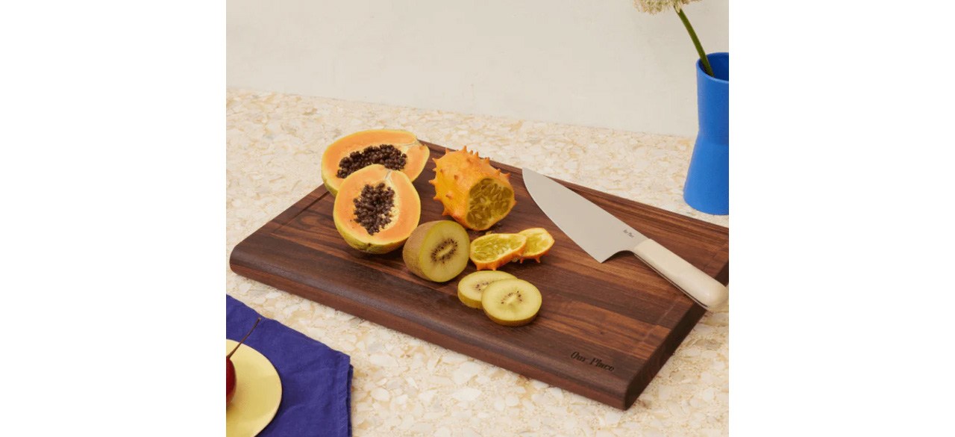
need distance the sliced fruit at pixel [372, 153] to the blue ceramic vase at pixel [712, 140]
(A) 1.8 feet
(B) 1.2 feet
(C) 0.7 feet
B
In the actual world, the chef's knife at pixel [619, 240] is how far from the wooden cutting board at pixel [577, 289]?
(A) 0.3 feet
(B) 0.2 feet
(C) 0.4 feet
A
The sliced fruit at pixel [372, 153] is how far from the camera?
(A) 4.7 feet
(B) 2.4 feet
A
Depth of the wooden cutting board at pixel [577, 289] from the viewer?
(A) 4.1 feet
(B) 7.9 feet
A
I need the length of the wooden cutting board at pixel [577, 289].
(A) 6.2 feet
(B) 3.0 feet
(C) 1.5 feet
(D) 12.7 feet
C
